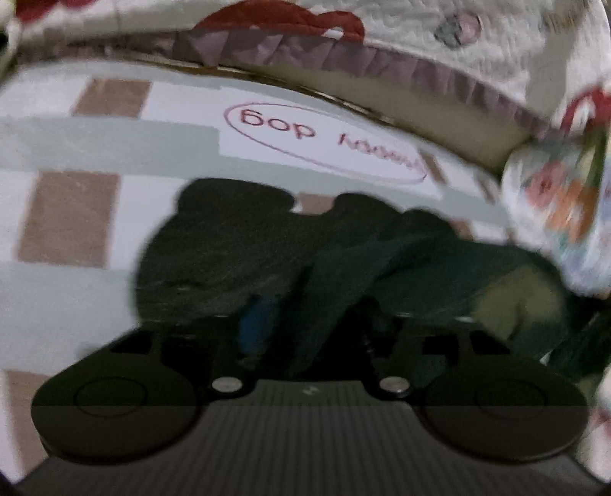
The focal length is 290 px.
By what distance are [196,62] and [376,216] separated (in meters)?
0.264

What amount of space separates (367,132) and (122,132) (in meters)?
0.287

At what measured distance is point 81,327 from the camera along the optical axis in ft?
0.401

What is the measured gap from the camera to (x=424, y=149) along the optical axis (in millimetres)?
414

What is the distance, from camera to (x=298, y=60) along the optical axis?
0.921 ft

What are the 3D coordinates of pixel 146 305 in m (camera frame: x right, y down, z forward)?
(-0.098, 0.033, 0.148)

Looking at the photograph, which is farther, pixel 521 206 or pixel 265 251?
pixel 521 206

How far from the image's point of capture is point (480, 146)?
1.450ft

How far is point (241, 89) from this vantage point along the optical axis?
0.911ft

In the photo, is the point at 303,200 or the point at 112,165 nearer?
the point at 112,165

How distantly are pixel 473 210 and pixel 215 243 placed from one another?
389mm

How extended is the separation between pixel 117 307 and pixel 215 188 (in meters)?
0.113

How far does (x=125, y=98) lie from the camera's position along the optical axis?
0.203 meters

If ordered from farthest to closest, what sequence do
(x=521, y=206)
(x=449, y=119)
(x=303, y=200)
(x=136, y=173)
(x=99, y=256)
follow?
(x=521, y=206) → (x=449, y=119) → (x=303, y=200) → (x=136, y=173) → (x=99, y=256)

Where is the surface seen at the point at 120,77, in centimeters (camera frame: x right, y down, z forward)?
(-20.1, -18.2, 21.0)

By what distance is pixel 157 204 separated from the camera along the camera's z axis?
0.179 metres

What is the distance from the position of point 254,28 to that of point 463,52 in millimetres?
261

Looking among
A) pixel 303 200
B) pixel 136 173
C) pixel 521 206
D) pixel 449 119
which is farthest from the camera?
pixel 521 206

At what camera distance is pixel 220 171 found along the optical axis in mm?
216

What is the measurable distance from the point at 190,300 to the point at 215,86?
0.232 metres

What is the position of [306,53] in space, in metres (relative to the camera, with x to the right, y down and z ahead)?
(-0.006, -0.225, 0.274)

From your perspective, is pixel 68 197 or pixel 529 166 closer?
pixel 68 197

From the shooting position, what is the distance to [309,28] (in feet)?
0.799
